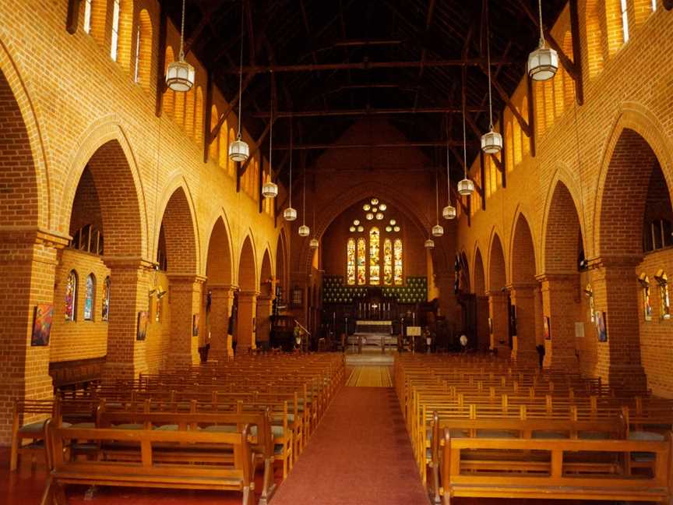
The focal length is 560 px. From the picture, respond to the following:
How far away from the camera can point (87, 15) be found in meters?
9.71

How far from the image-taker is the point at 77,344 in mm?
14602

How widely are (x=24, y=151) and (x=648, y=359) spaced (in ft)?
45.6

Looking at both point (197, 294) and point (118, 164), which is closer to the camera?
point (118, 164)

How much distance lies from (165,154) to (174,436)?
969cm

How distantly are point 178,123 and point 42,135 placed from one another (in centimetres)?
612

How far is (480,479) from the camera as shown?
168 inches

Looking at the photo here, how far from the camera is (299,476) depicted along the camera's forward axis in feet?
20.5

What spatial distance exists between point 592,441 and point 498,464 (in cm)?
92

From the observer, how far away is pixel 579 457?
542cm

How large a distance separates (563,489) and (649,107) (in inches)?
271

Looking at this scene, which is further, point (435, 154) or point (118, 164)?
point (435, 154)

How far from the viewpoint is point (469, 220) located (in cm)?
2538

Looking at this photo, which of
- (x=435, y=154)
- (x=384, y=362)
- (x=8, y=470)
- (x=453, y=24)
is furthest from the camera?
(x=435, y=154)

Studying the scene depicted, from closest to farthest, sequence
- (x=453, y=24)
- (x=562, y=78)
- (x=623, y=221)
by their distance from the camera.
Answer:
1. (x=623, y=221)
2. (x=562, y=78)
3. (x=453, y=24)

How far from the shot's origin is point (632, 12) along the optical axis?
9289 millimetres

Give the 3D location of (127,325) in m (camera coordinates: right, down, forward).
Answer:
(-4.30, 1.50, 11.49)

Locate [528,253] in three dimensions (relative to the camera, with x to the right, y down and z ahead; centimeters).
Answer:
(603, 4, 1755)

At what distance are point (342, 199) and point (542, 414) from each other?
2292cm

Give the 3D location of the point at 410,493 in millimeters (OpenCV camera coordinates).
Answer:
(747, 2421, 5613)

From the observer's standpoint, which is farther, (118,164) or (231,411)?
(118,164)

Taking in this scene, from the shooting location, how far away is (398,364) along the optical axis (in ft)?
47.6

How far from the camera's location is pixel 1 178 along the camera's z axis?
26.0 feet
